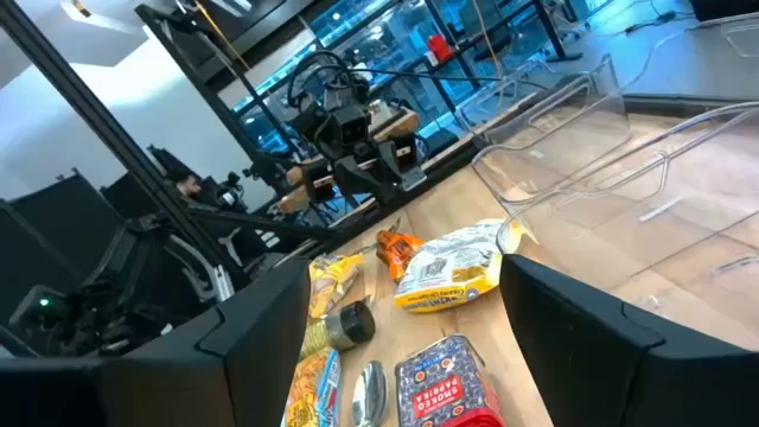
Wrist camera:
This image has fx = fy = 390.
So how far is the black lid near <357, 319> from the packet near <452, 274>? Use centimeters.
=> 12.5
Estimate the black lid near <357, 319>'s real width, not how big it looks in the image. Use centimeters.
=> 3.8
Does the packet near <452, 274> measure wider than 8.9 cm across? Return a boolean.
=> true
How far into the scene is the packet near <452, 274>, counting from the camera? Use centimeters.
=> 38.8
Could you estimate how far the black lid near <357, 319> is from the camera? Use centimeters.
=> 43.9
